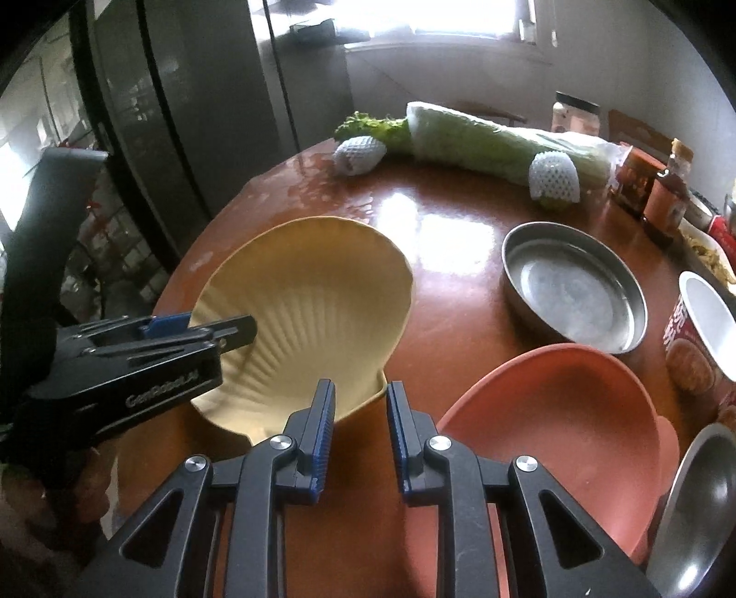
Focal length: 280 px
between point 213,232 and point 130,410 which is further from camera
point 213,232
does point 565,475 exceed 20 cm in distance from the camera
no
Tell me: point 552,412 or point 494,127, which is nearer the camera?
point 552,412
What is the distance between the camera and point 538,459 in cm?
11.3 cm
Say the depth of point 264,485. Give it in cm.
6.1 cm
